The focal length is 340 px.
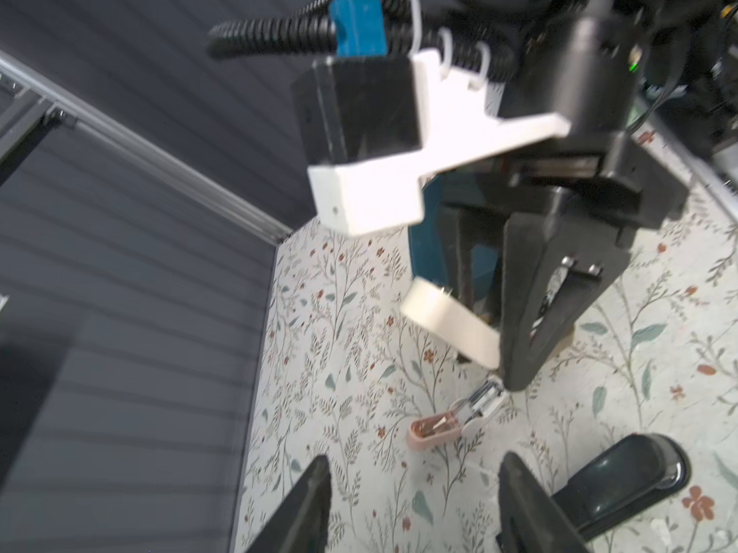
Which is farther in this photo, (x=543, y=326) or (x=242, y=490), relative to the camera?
(x=242, y=490)

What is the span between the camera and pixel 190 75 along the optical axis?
2.095 feet

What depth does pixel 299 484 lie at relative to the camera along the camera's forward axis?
8.3 centimetres

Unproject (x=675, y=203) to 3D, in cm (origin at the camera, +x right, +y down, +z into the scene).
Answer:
(12.1, -2.7, 11.9)

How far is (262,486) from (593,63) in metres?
0.62

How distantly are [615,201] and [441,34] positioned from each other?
0.09m

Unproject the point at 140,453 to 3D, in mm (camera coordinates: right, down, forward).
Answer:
(-333, 246, 550)

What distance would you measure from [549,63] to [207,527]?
2.320 feet

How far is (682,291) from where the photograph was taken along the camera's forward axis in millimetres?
250

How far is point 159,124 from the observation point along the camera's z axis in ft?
2.33

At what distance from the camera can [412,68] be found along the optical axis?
9.7cm

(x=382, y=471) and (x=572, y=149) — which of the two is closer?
(x=572, y=149)

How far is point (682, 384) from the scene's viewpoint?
0.753 feet

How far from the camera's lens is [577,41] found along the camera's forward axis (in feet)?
0.40

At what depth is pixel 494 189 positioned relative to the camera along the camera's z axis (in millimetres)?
140

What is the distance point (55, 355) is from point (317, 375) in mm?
357

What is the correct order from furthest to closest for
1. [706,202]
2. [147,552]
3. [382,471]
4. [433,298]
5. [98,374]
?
[98,374] > [147,552] > [382,471] > [706,202] > [433,298]

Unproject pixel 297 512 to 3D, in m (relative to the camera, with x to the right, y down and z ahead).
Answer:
(-0.015, 0.047, 0.074)

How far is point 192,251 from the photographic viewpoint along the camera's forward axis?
2.463 feet

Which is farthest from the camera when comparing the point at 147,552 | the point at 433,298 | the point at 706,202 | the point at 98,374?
the point at 98,374

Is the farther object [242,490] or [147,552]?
[242,490]

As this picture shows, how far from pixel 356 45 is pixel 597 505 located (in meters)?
0.27

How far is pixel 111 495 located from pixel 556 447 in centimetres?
57.8
